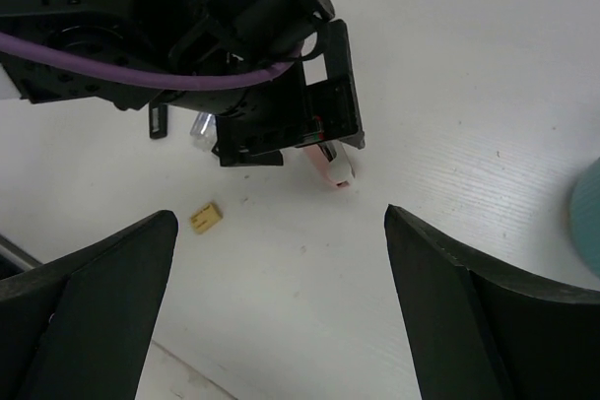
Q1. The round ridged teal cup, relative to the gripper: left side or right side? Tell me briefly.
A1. Hmm, right.

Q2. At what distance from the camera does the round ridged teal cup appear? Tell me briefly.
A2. Around 29.9 centimeters.

